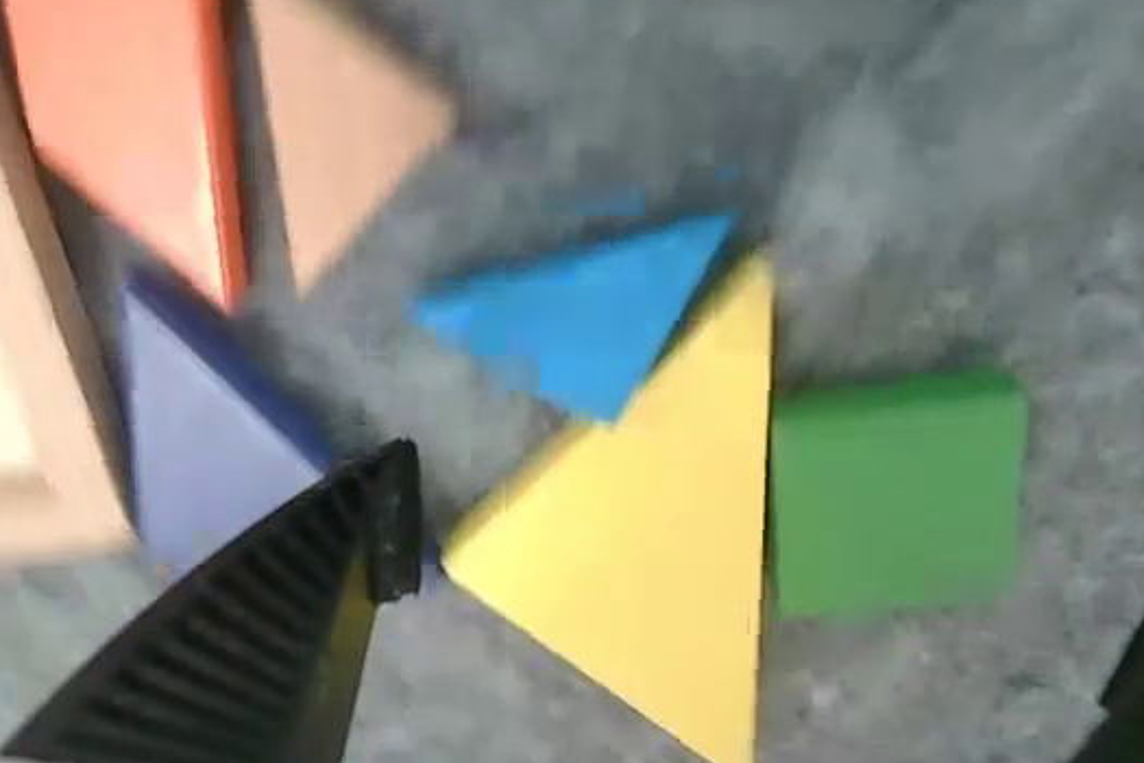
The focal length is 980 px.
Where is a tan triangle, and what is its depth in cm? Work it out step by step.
Pixel: (330, 103)
Endpoints: (267, 113), (439, 85)
Span in the image = √((439 - 267)² + (113 - 85)²) = 174 px
Actual span ≈ 2.3 cm
Depth = focal length · actual span / span in the image = 980 · 2.3 / 174 = 13.0 cm
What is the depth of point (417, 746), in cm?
18.1
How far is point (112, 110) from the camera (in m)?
0.13
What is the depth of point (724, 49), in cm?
13.2
